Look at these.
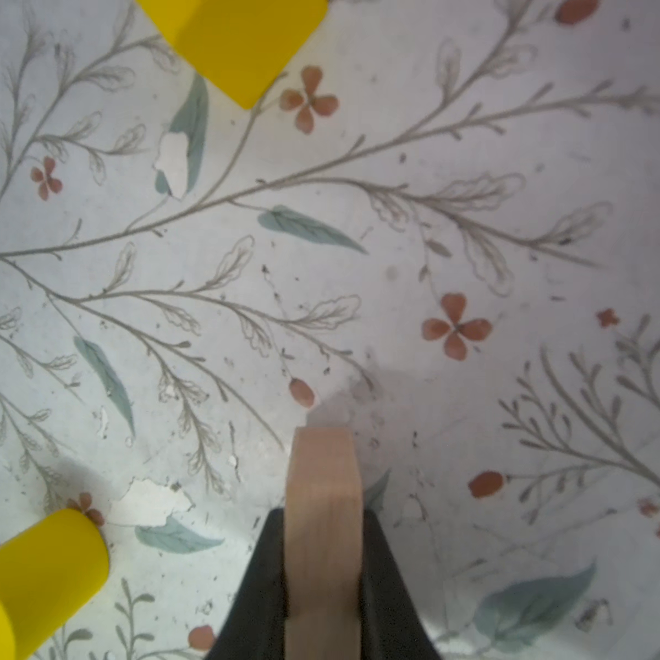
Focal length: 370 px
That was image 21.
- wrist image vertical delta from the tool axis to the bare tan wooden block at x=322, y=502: 24 mm up.
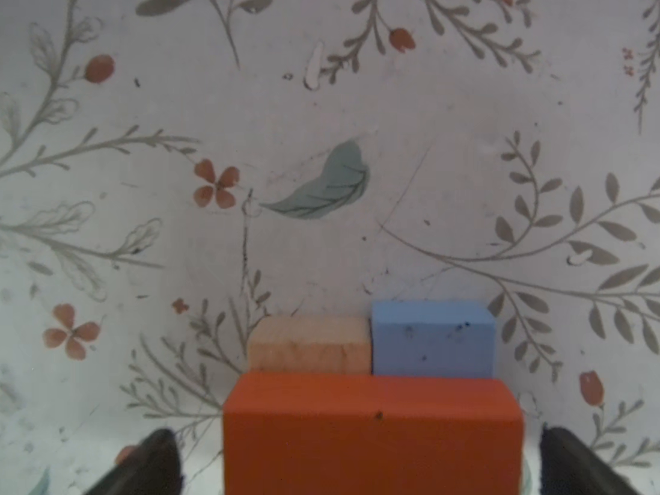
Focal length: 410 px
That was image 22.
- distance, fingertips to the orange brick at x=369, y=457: 14 mm.
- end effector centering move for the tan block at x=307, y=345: 12 mm to the left; 21 mm up.
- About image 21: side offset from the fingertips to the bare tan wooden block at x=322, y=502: 1 mm to the right.
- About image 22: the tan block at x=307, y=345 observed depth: 94 mm.
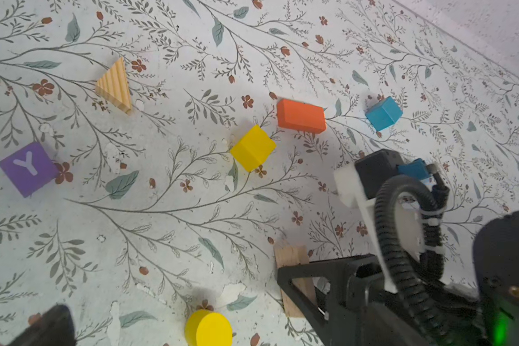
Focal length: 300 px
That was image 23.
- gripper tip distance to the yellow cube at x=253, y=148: 219 mm.
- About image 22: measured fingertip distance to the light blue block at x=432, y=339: 30 mm.
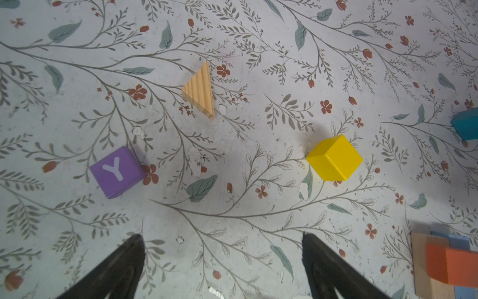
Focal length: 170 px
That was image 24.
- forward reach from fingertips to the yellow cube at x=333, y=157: 73 mm.
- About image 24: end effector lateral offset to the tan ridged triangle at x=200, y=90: 22 mm to the left.
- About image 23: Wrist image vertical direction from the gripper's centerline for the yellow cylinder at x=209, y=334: Down.
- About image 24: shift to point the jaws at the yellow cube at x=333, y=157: 103 mm to the right; 10 mm up.
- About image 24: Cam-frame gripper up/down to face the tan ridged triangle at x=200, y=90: Up.
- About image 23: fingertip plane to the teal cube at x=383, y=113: 326 mm.
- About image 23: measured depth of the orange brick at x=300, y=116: 364 mm.
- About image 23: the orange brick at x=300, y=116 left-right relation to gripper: Right.
